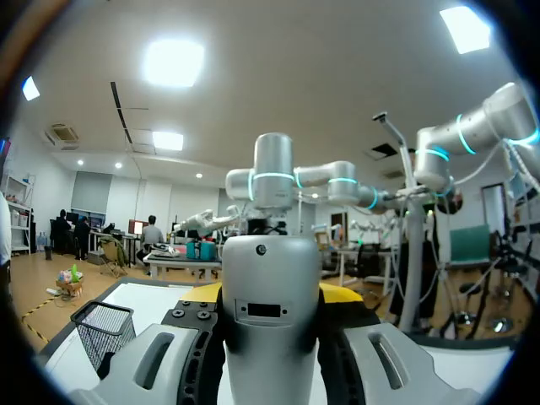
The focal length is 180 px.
<question>In this picture, how far from the camera is the spot at pixel (195, 67), in cm? Roughly is fine. Answer in a sentence.</question>
<answer>The spot at pixel (195, 67) is at a depth of 128 cm.</answer>
<question>Looking at this photo, would you say the spot at pixel (281, 105) is nearer to the camera than the spot at pixel (396, 146)? (yes/no)</question>
<answer>Yes</answer>
<question>Find the distance between the spot at pixel (175, 99) and the camera. In cm, please. Roughly is fine. Answer in a sentence.</question>
<answer>The spot at pixel (175, 99) sits 177 cm from the camera.</answer>
<question>Do you think the spot at pixel (170, 76) or the spot at pixel (184, 126) is closer to the camera? Answer in a sentence.</question>
<answer>Between the spot at pixel (170, 76) and the spot at pixel (184, 126), the lens is nearest to the spot at pixel (170, 76).</answer>
<question>How far does the spot at pixel (411, 137) lie from the point of view of this shot, in cm? Roughly is fine. Answer in a sentence.</question>
<answer>The image puts the spot at pixel (411, 137) at a depth of 224 cm.</answer>
<question>How far is the spot at pixel (170, 76) located from the spot at pixel (175, 99), in cm? Roughly is fine. Answer in a sentence.</question>
<answer>The spot at pixel (175, 99) lies at a distance from the spot at pixel (170, 76) of about 50 cm.</answer>
<question>I want to know how far the spot at pixel (411, 137) is from the spot at pixel (184, 126). In cm, please. Roughly is fine. Answer in a sentence.</question>
<answer>The 3D distance between the spot at pixel (411, 137) and the spot at pixel (184, 126) comes to 383 cm.</answer>
